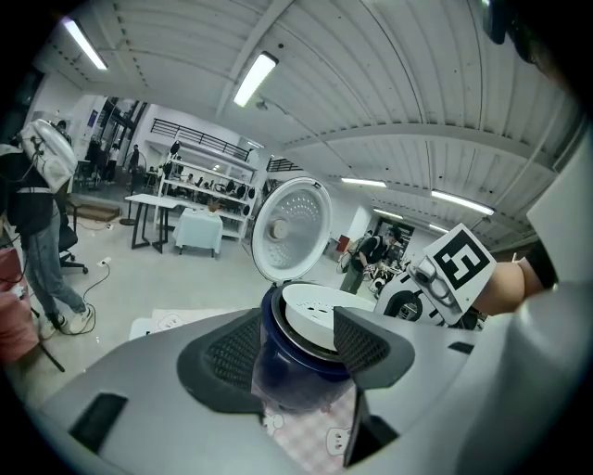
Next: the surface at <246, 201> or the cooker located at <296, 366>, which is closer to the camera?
The cooker located at <296, 366>, I think.
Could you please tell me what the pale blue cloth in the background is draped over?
Over a table.
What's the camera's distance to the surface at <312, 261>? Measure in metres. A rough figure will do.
0.4 m.
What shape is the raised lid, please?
The raised lid is round.
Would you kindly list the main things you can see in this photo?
I can see a dark blue cooker with its lid open, a white tray with holes, gripper jaws, a black-and-white square marker, tables, shelves, chairs, ceiling lights and several people.
